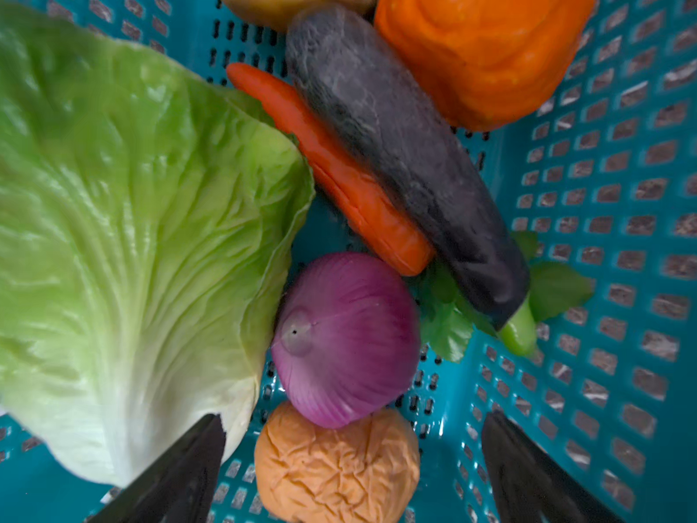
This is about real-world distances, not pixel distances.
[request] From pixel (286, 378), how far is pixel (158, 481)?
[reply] 6.2cm
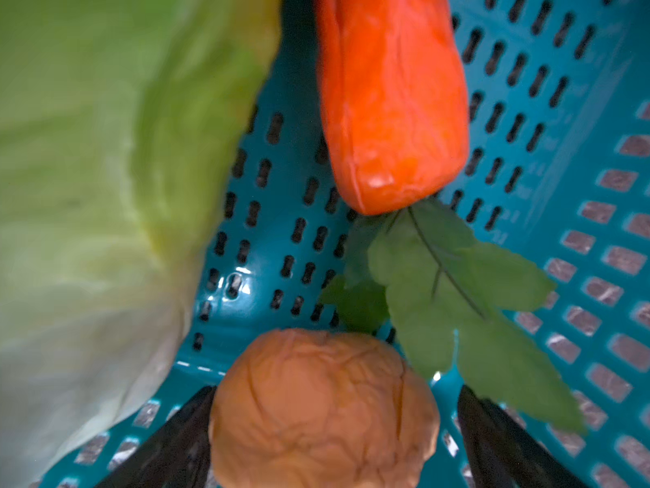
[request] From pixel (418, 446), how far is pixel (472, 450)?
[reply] 1.7cm
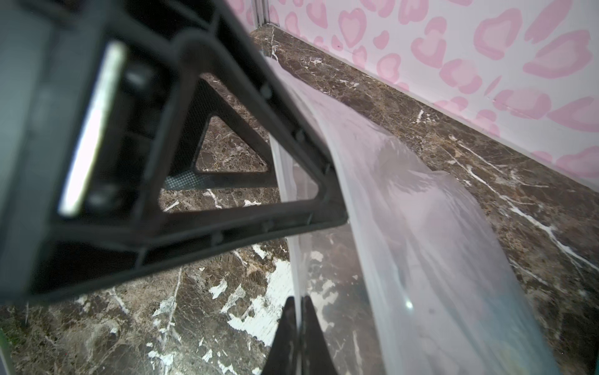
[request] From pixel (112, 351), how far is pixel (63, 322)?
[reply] 7.7cm
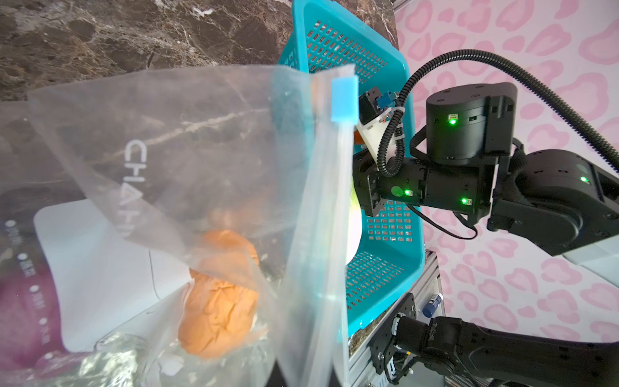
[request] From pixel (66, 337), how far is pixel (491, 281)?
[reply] 86.7cm
